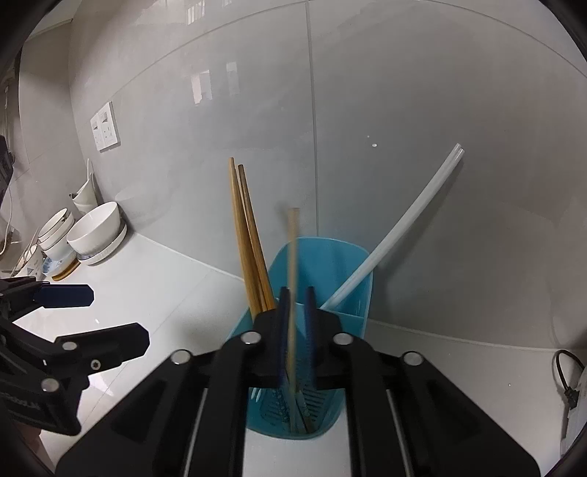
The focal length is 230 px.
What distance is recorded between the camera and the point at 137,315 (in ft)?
0.926

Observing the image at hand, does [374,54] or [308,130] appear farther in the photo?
[308,130]

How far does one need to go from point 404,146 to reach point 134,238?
588 millimetres

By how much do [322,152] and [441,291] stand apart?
6.93 inches

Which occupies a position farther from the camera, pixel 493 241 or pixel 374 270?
pixel 374 270

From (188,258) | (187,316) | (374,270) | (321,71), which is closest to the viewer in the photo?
(321,71)

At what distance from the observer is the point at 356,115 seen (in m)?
0.140

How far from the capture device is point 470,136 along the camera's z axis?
0.109m

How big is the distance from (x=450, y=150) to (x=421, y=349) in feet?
0.732

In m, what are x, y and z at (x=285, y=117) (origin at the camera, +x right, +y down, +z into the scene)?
(-0.010, -0.099, 0.163)

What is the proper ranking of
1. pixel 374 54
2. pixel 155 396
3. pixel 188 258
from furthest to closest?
pixel 188 258 > pixel 374 54 > pixel 155 396

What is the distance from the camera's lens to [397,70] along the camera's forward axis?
0.352 feet

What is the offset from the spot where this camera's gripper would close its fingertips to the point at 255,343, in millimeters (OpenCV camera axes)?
(-16, 0, -55)

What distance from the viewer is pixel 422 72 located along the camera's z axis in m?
0.100

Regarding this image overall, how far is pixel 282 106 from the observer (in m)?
0.158

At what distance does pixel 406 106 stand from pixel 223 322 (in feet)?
1.018

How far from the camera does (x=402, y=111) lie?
0.407ft

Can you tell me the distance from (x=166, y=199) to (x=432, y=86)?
14.38 inches

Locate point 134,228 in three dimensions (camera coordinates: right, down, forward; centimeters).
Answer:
(-41.5, -2.9, 46.3)

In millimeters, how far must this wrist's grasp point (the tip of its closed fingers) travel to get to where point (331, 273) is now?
81

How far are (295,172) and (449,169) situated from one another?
0.126 metres

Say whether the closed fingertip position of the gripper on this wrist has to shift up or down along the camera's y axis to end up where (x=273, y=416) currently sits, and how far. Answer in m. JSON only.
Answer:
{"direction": "down", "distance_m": 0.129}

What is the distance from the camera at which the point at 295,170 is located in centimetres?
19.0

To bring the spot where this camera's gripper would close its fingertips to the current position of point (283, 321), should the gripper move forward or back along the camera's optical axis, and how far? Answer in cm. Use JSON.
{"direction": "back", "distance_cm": 3.9}

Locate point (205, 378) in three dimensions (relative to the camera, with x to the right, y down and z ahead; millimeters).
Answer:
(-33, 49, 64)

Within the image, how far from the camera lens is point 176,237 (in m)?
0.365

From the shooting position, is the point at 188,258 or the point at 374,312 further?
the point at 188,258
